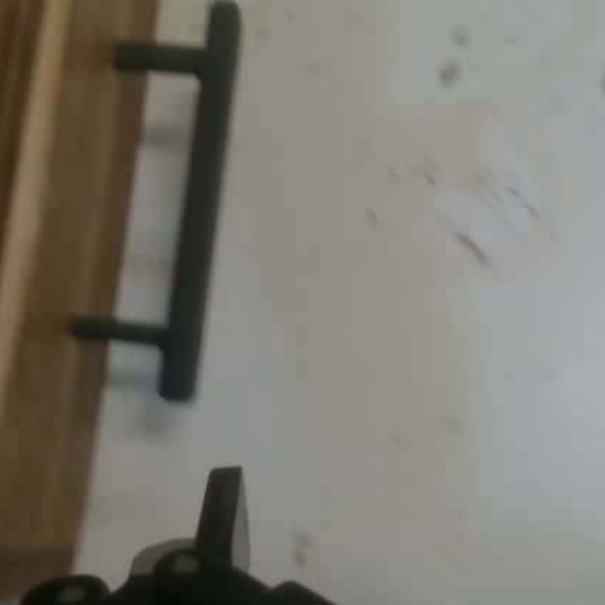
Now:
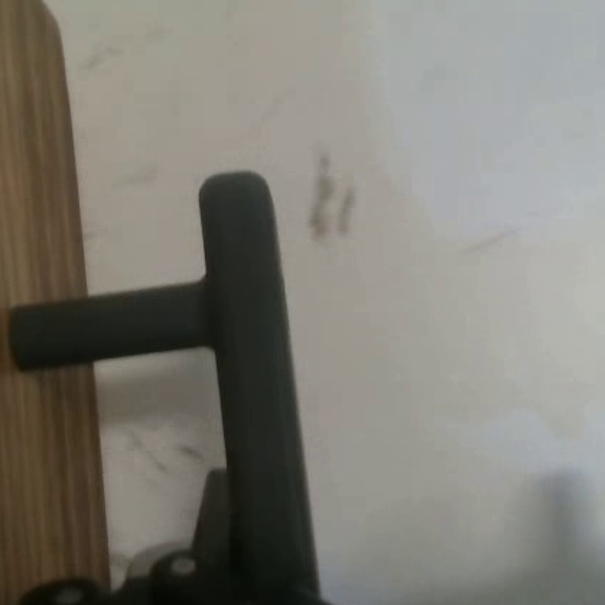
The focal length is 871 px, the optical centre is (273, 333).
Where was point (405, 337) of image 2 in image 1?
out of view
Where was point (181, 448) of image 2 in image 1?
[508, 187]
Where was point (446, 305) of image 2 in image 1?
out of view
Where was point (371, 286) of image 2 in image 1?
out of view
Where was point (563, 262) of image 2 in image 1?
out of view
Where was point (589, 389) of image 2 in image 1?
out of view
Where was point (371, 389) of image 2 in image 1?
out of view
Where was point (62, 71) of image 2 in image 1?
out of view
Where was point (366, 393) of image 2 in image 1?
out of view
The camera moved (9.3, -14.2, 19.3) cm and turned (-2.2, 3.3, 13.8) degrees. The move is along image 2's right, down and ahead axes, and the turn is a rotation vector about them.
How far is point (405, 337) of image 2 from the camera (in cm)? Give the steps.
Same point in image 1: out of view, so can't triangulate
Depth by eye ≈ 23.6 cm
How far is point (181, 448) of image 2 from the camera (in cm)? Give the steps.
Same point in image 1: (508, 187)
Lens distortion: small
Without the rotation = (508, 187) rotated by (2.2, -3.3, -13.8) degrees = (412, 109)
Disparity in y = 109 − 448 = -339 px
Pixels from centre = 109 − 333 = -224 px
Depth = (focal length × move down − pixels from centre × move ahead) / disparity = (871 × (-14.2) − (-224) × 19.3) / (-339) = (-12368.2 − (-4323.2)) / (-339) = -8045 / (-339) = 23.7 cm
